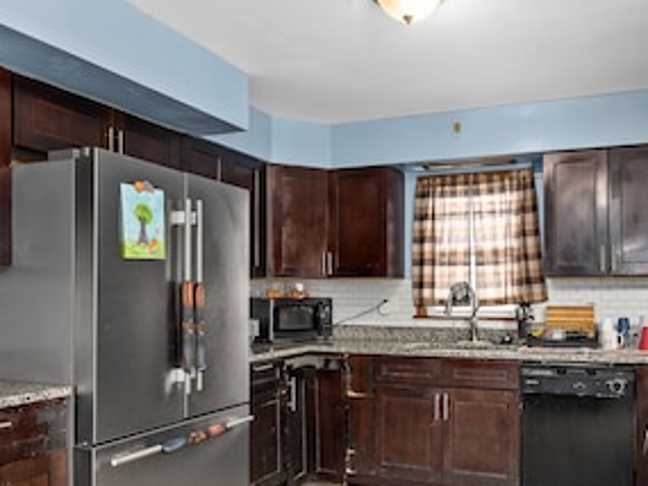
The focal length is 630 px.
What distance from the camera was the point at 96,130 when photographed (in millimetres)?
3206

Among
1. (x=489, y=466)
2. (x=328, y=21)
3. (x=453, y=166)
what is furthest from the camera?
(x=453, y=166)

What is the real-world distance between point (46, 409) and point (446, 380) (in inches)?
88.4

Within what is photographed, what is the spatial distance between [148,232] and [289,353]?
1497 millimetres

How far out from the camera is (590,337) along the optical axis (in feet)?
13.0

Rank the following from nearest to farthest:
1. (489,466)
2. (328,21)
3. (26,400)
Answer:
(26,400) < (328,21) < (489,466)

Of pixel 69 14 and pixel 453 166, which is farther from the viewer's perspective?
pixel 453 166

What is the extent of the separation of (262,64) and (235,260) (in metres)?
1.15

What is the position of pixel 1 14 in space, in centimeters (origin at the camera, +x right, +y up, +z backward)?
(-109, 78, -245)

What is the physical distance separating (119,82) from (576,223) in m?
2.71

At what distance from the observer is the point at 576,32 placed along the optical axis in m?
3.06

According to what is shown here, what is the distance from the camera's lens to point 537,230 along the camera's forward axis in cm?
432

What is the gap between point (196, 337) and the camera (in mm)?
2899

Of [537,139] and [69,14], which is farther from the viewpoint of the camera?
[537,139]

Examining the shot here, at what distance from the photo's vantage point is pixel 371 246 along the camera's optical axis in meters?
4.58

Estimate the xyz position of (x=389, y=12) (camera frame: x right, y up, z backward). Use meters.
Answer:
(0.29, 0.93, -2.66)

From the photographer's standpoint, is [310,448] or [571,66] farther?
[310,448]

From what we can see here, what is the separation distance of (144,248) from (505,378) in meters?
2.18

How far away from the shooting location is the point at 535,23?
2.99 meters

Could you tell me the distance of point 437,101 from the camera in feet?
13.9

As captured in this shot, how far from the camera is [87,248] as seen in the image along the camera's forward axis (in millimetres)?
2575

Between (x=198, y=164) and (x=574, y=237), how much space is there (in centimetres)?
235

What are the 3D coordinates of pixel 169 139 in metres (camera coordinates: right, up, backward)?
(-0.81, 0.55, -3.67)
